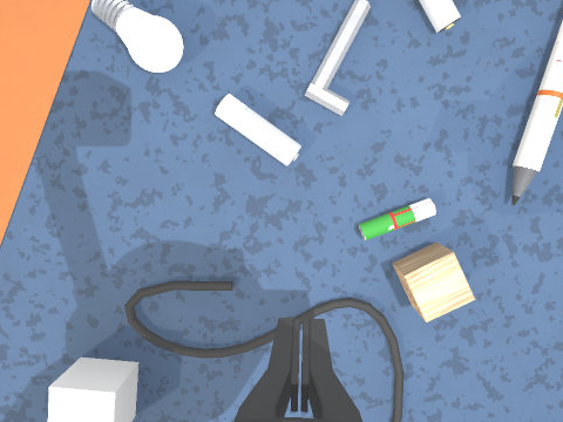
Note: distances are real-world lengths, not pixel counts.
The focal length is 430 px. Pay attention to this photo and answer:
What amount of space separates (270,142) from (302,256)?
7.1 centimetres

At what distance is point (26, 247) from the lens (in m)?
0.26

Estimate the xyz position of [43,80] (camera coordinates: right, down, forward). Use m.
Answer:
(-0.607, -0.335, 1.126)

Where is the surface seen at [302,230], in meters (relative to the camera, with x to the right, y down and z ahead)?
(0.012, 0.012, 0.256)

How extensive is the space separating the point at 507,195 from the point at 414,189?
56 millimetres

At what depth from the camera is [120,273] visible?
0.26m

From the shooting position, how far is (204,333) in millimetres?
265

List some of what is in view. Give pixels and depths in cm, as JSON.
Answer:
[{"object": "bulb", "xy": [142, 34], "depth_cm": 21.8}, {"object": "cube", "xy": [95, 392], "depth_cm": 23.4}, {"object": "hex key", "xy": [336, 59], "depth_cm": 23.6}, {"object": "marker", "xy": [551, 93], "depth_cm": 23.0}, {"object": "battery", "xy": [398, 219], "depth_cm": 24.3}, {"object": "block", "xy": [433, 281], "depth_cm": 22.8}]

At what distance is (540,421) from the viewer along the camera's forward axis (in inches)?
10.48

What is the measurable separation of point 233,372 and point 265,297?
5.2 cm

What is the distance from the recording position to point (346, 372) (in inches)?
10.46

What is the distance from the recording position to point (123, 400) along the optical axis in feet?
0.81

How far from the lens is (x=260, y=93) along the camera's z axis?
0.812 ft

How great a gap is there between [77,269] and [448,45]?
0.25 meters

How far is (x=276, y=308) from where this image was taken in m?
0.26
